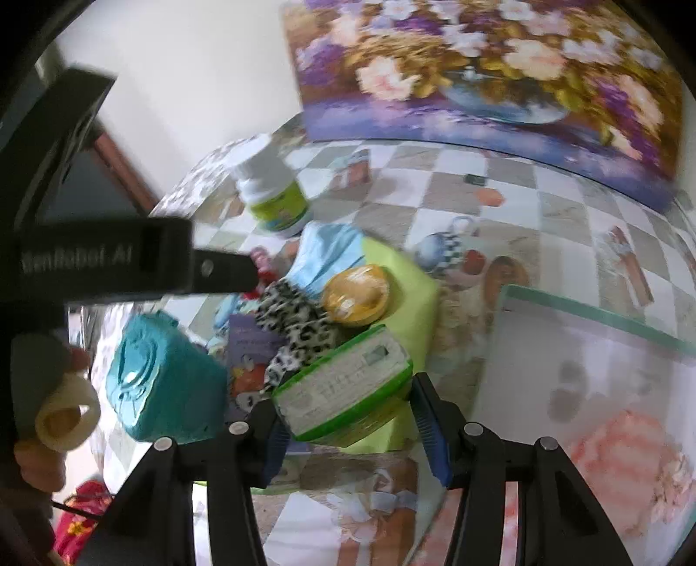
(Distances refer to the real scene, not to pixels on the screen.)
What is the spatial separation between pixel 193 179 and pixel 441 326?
0.62m

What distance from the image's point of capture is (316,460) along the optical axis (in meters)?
0.16

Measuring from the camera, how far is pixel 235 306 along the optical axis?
0.25 m

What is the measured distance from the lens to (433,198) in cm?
25.4

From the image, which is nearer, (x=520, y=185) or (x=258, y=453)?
(x=258, y=453)

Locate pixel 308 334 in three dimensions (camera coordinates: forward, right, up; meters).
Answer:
(0.162, -0.027, -0.017)

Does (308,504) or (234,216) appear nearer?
(308,504)

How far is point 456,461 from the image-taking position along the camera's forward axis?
0.06 meters

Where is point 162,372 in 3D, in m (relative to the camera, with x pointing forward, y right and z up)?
(0.124, -0.111, -0.038)

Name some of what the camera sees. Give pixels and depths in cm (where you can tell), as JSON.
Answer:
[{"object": "lime-green cloth", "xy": [408, 300], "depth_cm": 18.3}, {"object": "green-edged tissue pack", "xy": [343, 392], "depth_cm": 8.5}, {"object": "shallow green-rimmed tray", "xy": [609, 322]}]

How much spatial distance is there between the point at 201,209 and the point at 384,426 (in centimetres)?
37.3

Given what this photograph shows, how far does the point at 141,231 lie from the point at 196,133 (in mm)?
846

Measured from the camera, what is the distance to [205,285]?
3.58 inches

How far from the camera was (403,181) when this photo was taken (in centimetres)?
27.9

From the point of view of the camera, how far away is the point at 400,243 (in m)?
0.23

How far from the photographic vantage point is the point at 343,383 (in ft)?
0.28

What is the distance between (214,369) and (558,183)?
1.306 feet

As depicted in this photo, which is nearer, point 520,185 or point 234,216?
point 520,185
